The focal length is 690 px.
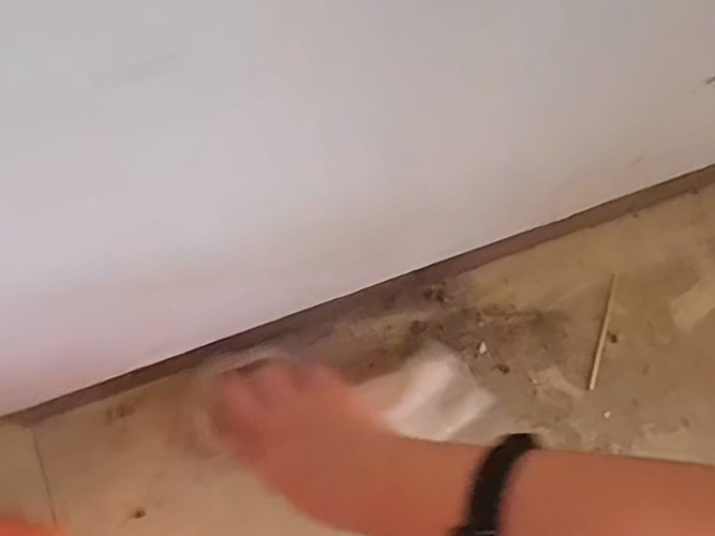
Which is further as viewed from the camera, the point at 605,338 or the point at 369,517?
the point at 605,338

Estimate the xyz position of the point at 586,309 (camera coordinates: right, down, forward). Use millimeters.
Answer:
(183, 33, 546)

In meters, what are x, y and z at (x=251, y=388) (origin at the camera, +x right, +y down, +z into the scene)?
(-0.066, 0.075, 0.426)

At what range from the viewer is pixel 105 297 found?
458 millimetres

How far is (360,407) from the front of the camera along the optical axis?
41.0cm

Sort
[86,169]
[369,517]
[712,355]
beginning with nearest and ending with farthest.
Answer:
[369,517], [86,169], [712,355]

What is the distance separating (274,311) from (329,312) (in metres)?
0.052

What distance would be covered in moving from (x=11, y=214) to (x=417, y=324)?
0.968 ft

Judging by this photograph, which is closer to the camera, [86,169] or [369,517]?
[369,517]

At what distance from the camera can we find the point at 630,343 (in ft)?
1.749

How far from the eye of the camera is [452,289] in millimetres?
551

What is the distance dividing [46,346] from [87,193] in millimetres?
106

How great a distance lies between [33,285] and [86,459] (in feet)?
0.485

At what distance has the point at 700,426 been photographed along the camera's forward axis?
507 millimetres

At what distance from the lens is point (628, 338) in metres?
0.535

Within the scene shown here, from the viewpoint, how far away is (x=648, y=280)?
1.811ft

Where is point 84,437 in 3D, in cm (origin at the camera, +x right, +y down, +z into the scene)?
(-20.3, 12.6, 50.9)

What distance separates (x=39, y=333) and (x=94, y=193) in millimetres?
101

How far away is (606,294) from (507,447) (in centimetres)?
22.4

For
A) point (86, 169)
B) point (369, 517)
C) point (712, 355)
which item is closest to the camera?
point (369, 517)

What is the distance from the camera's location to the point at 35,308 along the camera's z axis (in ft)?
1.411

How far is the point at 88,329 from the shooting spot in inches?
17.63

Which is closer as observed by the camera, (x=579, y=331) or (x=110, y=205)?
(x=110, y=205)
